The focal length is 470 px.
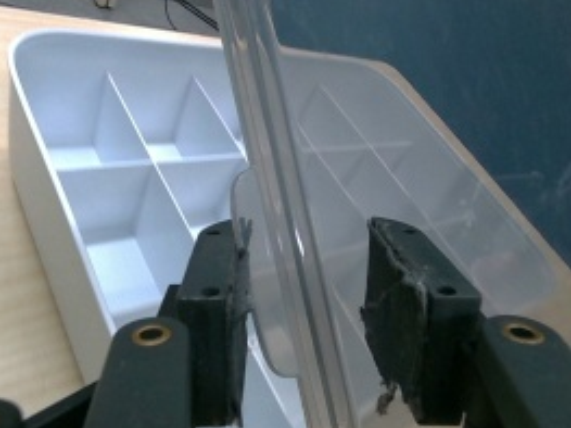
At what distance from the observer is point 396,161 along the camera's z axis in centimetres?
16.9

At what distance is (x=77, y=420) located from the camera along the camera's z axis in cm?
6.3

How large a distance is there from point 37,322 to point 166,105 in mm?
167

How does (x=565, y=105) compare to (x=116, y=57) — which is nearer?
(x=565, y=105)

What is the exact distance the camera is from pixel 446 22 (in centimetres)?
18.7

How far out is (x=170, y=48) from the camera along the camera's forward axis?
295mm

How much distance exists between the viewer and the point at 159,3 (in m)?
1.876

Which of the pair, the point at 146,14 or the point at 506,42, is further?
the point at 146,14

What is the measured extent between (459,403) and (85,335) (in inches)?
6.38

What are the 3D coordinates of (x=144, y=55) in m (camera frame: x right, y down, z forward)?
(-0.087, -0.097, 0.288)

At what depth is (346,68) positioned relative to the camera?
15.4 cm

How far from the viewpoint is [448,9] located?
188 mm

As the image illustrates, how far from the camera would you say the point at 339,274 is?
0.419ft

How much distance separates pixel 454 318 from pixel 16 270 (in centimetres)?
23.2

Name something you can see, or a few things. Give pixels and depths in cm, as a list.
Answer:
- lid [485,127]: 20.3 cm
- box [103,170]: 23.4 cm

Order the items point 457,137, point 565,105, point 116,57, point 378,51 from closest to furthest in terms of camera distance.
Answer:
1. point 378,51
2. point 457,137
3. point 565,105
4. point 116,57

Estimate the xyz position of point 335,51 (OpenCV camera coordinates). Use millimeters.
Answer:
(16, -52, 151)

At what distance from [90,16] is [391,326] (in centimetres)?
178.5
